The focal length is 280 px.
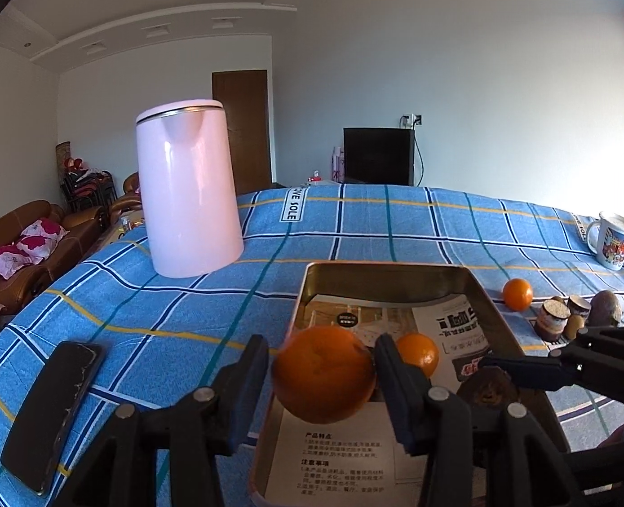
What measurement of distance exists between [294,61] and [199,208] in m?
3.66

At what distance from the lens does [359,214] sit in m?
0.43

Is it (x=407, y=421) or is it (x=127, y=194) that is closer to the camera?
(x=407, y=421)

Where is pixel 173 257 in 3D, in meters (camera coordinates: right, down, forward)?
(-0.174, 0.003, 0.314)

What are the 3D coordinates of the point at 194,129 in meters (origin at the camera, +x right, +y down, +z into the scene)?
(-0.132, -0.141, 0.267)

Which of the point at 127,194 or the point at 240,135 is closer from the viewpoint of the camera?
the point at 127,194

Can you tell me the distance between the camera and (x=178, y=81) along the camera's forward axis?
3.17 metres

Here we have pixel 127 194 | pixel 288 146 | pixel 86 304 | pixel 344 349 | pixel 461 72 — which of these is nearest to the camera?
pixel 344 349

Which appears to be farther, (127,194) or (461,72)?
(127,194)

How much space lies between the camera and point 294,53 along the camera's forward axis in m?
2.92

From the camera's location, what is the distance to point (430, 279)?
0.24 metres

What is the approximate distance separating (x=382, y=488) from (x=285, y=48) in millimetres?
4346

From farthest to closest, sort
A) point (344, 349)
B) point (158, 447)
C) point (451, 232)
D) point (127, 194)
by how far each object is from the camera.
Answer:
point (127, 194)
point (451, 232)
point (344, 349)
point (158, 447)

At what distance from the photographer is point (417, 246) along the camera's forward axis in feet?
1.24

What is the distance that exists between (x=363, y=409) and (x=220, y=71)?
4.62m

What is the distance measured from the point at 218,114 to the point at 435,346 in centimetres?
33.1

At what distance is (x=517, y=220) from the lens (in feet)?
1.32

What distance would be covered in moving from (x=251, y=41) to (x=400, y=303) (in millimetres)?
4811

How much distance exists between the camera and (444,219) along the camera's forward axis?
413mm

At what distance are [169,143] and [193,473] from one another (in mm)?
310

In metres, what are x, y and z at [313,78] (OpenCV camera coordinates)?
(0.006, -2.007, 2.681)

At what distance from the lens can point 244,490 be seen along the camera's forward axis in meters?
0.10

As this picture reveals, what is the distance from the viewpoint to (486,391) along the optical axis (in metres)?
0.10
